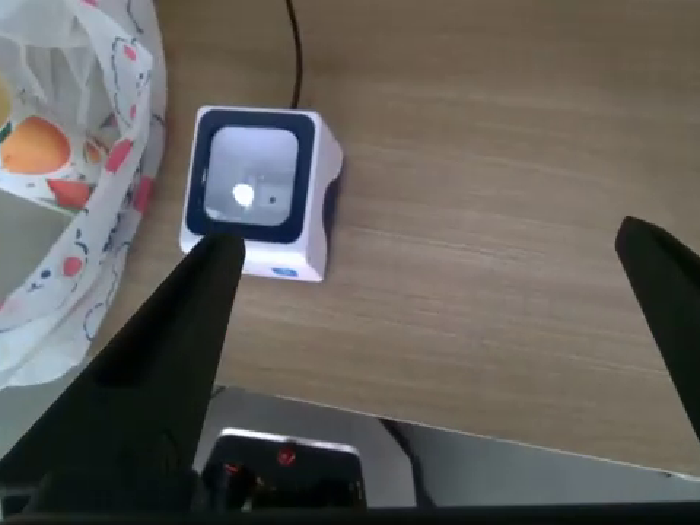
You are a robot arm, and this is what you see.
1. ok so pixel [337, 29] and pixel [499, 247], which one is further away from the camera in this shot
Pixel [337, 29]
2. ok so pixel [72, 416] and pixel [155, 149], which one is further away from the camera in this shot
Pixel [155, 149]
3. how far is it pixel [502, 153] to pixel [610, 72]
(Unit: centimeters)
11.6 centimeters
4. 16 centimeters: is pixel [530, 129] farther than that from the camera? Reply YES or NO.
YES
